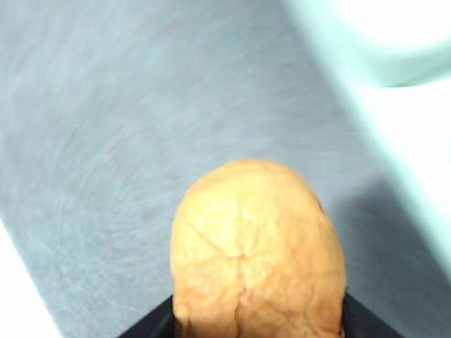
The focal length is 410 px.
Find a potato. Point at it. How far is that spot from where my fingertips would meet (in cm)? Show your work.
Where the fingertips would meet: at (259, 307), depth ~ 12.3 cm
Potato: at (258, 262), depth ~ 9.9 cm
Ahead = object depth - fingertip depth = 9.9 - 12.3 = -2.4 cm
Right of the fingertips ~ 0.0 cm
Down from the fingertips ~ -1.7 cm
Total distance = sqrt(ahead**2 + right**2 + down**2) = sqrt((-2.4)**2 + 0.0**2 + (-1.7)**2) = 2.9 cm
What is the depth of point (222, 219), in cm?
10.2
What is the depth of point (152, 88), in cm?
24.8
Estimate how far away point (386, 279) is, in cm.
22.8
